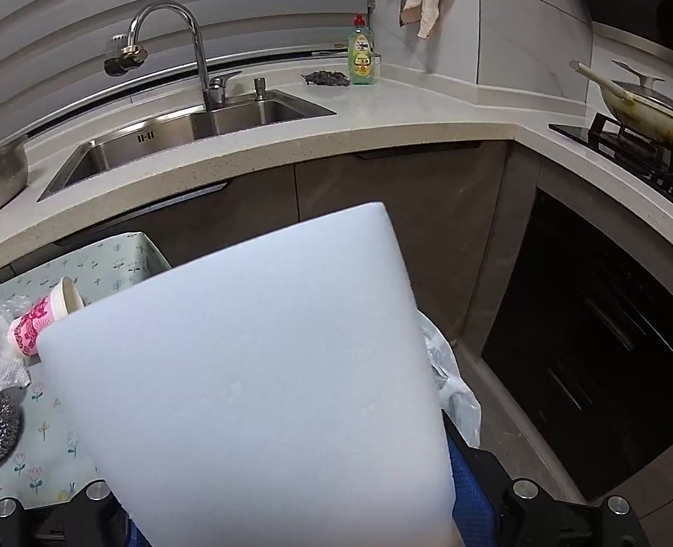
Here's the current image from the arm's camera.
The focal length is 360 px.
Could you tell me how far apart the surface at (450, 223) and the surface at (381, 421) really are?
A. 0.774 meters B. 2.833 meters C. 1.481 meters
A
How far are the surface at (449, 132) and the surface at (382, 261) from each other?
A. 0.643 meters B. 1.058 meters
A
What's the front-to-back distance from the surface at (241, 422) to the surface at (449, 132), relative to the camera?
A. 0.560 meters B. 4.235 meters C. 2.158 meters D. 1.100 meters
A
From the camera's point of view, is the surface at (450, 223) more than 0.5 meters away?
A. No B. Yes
B
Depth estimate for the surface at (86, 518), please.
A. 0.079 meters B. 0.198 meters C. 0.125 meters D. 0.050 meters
D
